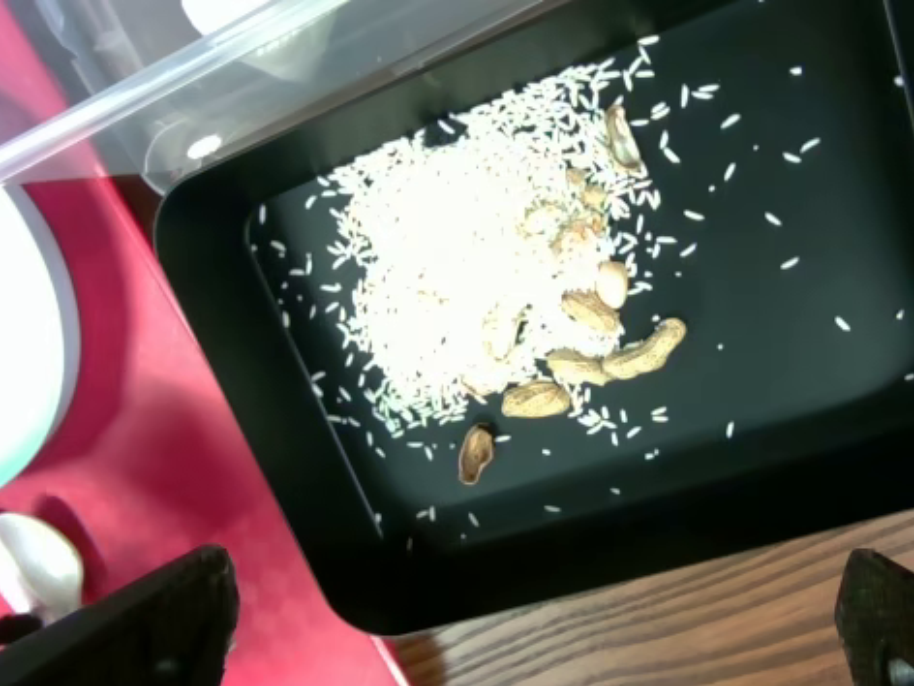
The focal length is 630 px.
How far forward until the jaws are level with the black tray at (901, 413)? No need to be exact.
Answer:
about 5 in
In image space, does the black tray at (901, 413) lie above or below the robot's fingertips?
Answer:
above
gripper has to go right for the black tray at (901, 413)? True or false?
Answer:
true
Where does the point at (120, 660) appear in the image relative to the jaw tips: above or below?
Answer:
below
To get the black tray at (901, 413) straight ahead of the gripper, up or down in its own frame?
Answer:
down
